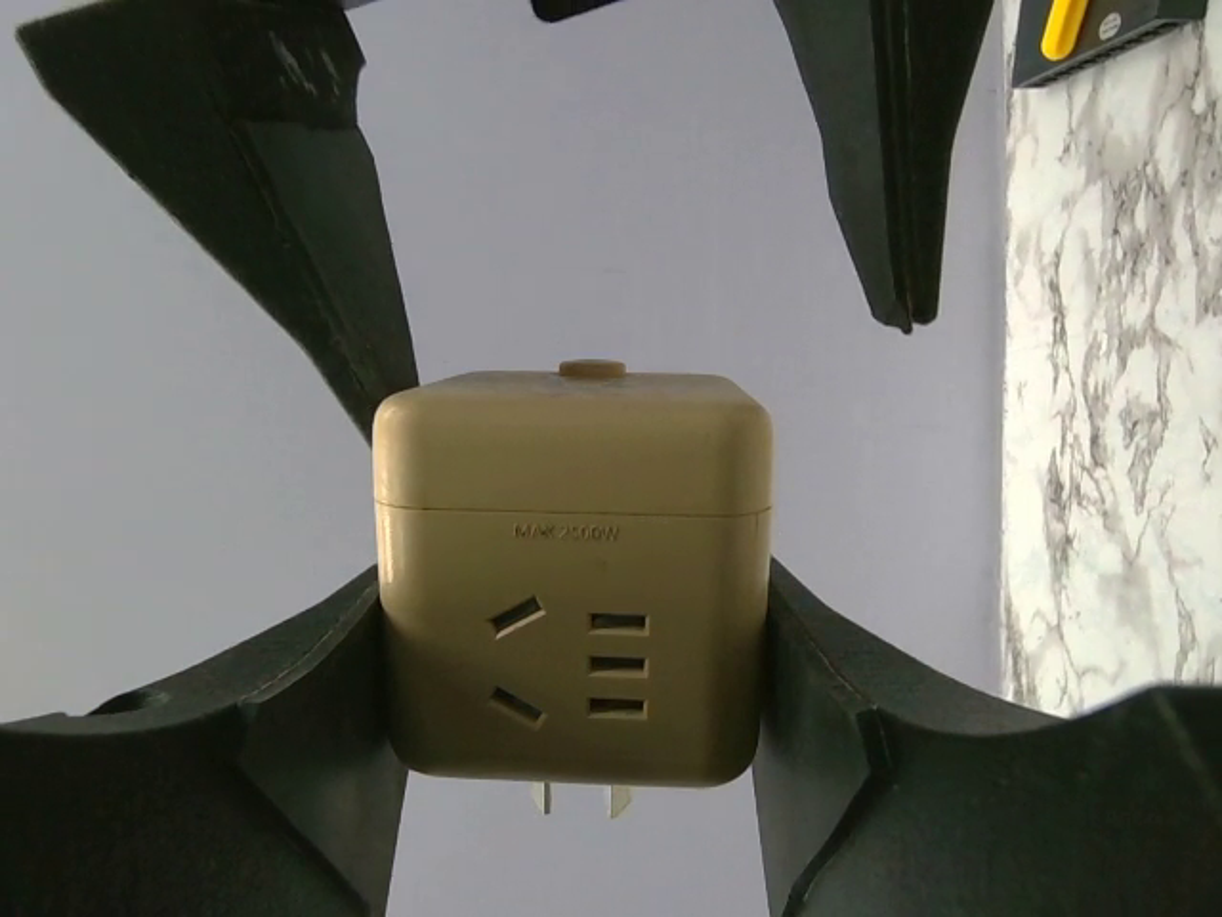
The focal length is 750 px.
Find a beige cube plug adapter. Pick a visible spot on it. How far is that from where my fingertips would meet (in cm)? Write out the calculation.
Where the fingertips would meet: pixel (583, 562), depth ≈ 14.9 cm
Beige cube plug adapter: pixel (575, 514), depth ≈ 10.0 cm
Ahead = object depth - fingertip depth = 10.0 - 14.9 = -4.9 cm
Right of the fingertips ≈ 0.1 cm
Down from the fingertips ≈ -1.3 cm
Straight-line distance = √(ahead² + right² + down²) = √((-4.9)² + 0.1² + (-1.3)²) = 5.1 cm
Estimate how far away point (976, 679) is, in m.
0.635
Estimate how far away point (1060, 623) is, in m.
0.534
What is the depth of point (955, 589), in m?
0.633
